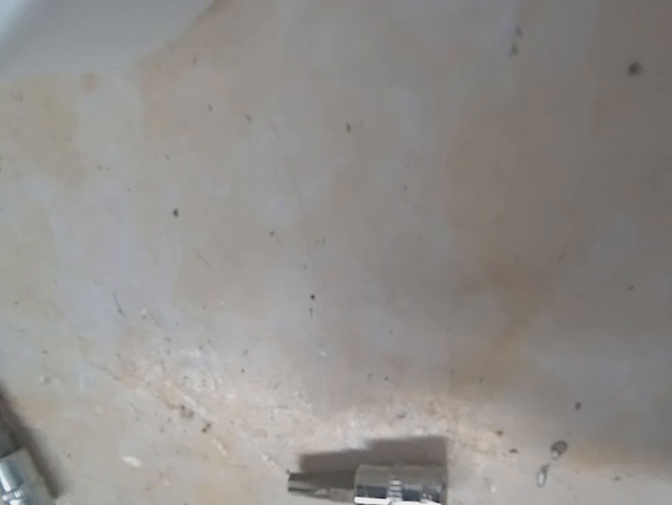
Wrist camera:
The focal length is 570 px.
What's the distance between pixel (485,280) and pixel (259,309)? (in inches) Roughly is fine.
Answer:
Approximately 2 inches.
What's the camera depth reading for pixel (502,407)? (in inches) Roughly is fine.
Answer:
5 inches from the camera.
What's the camera depth reading for pixel (596,377)? (in inches) Roughly is fine.
Answer:
Pixel (596,377) sits about 4 inches away.
Is pixel (329,148) less than 9.6 inches out from the lens? (Y/N)
Answer:
Y.
Please report the distance between the lens and pixel (208,205). (in inches) Roughly is fine.
Answer:
About 5 inches.
So how far away from us is pixel (485,280) in this picture? (in inches) Roughly is fine.
Answer:
Roughly 4 inches from the viewpoint.
